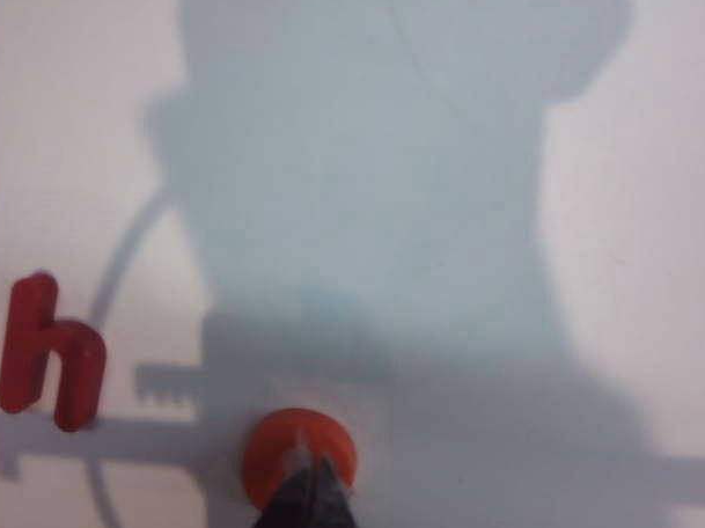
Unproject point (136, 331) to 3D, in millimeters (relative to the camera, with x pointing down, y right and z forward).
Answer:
(14, -46, 113)

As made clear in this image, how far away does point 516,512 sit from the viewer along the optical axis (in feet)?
0.36

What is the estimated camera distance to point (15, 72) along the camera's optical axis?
0.11m

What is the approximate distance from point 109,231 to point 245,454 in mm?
55

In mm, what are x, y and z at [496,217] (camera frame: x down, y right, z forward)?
(-9, 28, 100)

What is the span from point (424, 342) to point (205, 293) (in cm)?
4.6

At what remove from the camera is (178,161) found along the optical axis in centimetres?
10.6

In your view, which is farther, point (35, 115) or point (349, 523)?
point (35, 115)

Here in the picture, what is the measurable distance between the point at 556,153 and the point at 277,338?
0.216 feet

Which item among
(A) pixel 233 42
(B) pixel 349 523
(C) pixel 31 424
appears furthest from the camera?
(C) pixel 31 424

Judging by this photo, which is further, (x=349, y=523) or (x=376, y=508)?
(x=376, y=508)

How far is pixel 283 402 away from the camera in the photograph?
0.369ft

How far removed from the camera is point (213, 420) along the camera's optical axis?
115 mm

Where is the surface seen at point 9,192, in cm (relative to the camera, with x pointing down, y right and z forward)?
(-1.5, -7.1, 11.1)

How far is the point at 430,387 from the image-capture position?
10.8 cm

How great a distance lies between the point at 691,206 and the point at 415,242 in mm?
51

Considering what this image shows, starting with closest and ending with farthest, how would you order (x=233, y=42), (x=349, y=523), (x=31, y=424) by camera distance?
(x=349, y=523) → (x=233, y=42) → (x=31, y=424)

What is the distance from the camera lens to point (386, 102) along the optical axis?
0.324ft

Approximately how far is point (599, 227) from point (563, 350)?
2.5 centimetres

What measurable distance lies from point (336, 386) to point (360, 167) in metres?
0.05

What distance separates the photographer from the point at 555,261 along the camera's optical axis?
3.96 inches

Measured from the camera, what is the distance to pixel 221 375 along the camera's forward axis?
0.11 metres
